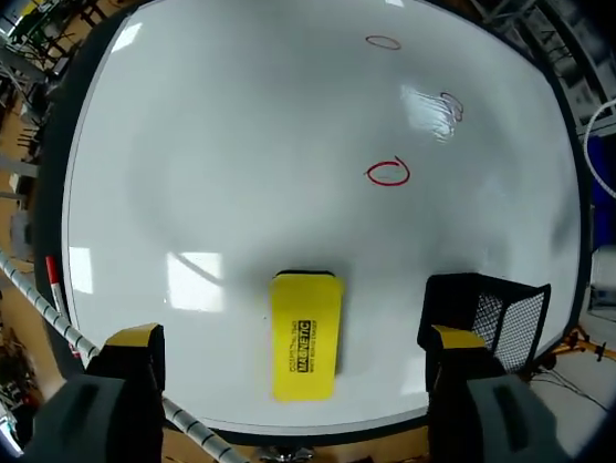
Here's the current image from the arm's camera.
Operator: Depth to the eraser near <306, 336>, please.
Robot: ~6.2 in
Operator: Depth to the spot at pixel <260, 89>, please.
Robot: ~7.1 in
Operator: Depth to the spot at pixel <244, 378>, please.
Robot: ~7.0 in
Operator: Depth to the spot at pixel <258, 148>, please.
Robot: ~7.1 in
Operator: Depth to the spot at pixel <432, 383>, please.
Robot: ~2.5 in
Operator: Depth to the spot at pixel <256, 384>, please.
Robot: ~7.1 in
